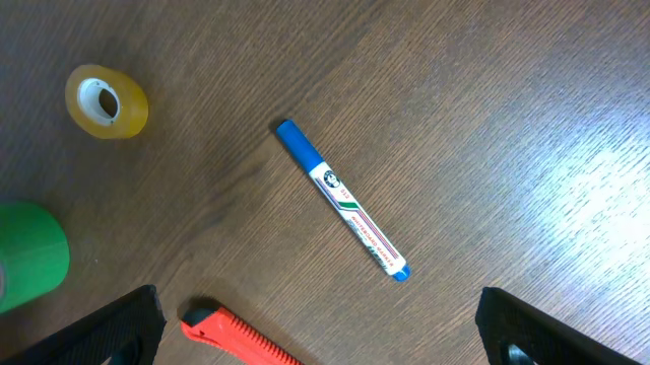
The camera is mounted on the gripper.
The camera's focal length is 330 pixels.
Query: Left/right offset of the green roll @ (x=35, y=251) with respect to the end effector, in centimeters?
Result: Close to 23.2 centimeters to the left.
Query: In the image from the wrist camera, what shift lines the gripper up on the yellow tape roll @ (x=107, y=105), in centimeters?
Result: Move 17.4 centimeters to the left and 1.7 centimeters up to align with the yellow tape roll @ (x=107, y=105).
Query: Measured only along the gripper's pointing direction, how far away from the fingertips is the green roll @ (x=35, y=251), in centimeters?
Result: 14.2 centimeters forward.
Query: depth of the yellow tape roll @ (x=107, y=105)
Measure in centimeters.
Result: 26.3 centimeters, roughly.
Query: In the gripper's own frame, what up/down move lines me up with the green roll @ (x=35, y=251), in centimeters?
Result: The up/down move of the end effector in its own frame that lines it up with the green roll @ (x=35, y=251) is 9.0 centimeters down.
